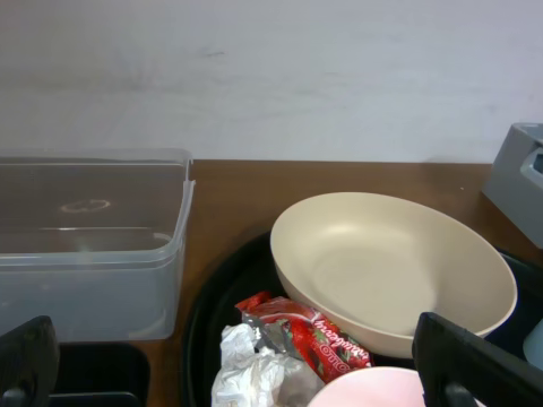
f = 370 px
**Question:** What is the up/down distance the TCP must travel in the tool frame to align with the small pink bowl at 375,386? Tell me briefly.
**Answer:** A correction of 11.3 cm down.

**Question:** Determine the lateral and vertical displacement of the end effector required to align it with the red wrapper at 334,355 in the gripper frame. Tell me briefly.
**Answer:** Shift it 6.6 cm right and 13.1 cm down.

**Question:** How far is it from the fingertips to the shallow black tray at 243,276? Tell me briefly.
**Answer:** The gap is 26.7 cm.

**Question:** Quick check: fingertips to the red wrapper, along the approach axis, how far? Tell me briefly.
**Answer:** 10.8 cm or so.

